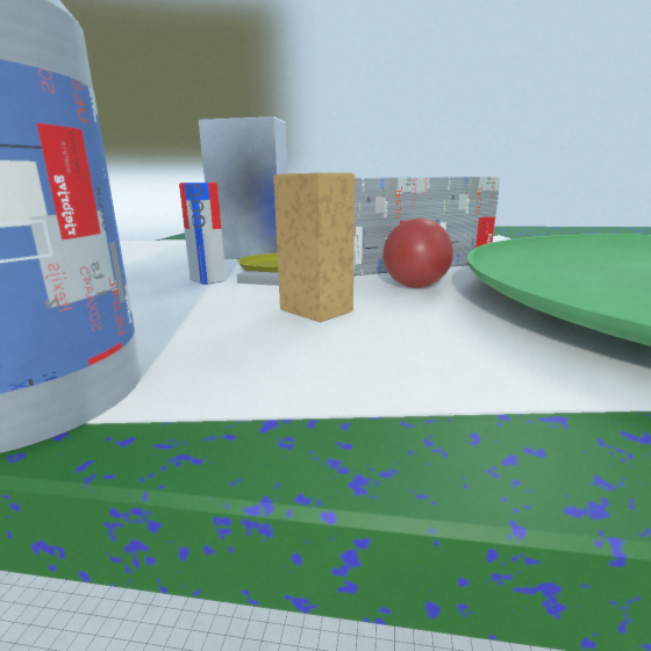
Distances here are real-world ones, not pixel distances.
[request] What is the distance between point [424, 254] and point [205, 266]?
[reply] about 13.1 cm
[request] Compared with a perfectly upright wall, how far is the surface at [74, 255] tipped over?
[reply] about 0 deg
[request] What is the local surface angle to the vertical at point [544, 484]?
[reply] about 90 deg
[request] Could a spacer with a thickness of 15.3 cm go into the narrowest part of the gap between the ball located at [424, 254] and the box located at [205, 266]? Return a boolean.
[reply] false
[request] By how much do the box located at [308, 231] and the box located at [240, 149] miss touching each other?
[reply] about 12.5 cm
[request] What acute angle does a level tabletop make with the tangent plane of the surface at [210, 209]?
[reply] about 90 deg
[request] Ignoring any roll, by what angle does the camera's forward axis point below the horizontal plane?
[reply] about 19 deg
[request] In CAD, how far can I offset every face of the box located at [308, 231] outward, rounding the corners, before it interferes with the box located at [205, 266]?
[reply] about 7.5 cm
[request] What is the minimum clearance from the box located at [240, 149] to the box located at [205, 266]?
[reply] about 6.6 cm
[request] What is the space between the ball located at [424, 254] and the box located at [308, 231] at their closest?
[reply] about 4.2 cm
